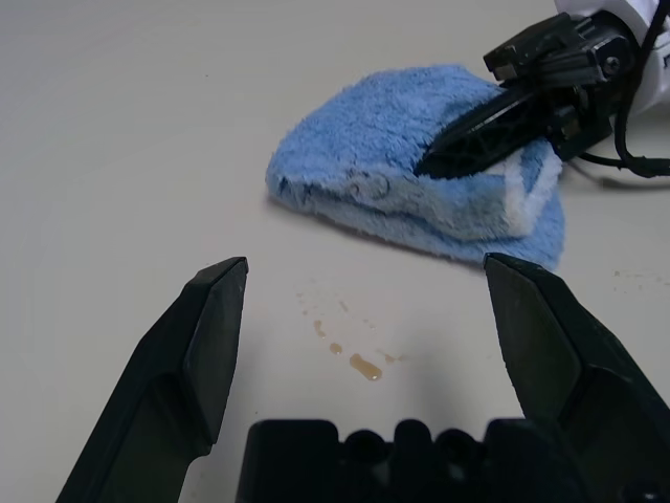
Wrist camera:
measured depth of the rag at 408,178: 8 in
greater camera distance (the spot at 349,260, the spot at 36,409): the spot at 349,260
deeper of the spot at 267,220 and the spot at 481,447: the spot at 267,220
measured distance the spot at 267,220 to the rag at 408,178: 3 in
3D dist the spot at 36,409 to the spot at 47,193: 6 in
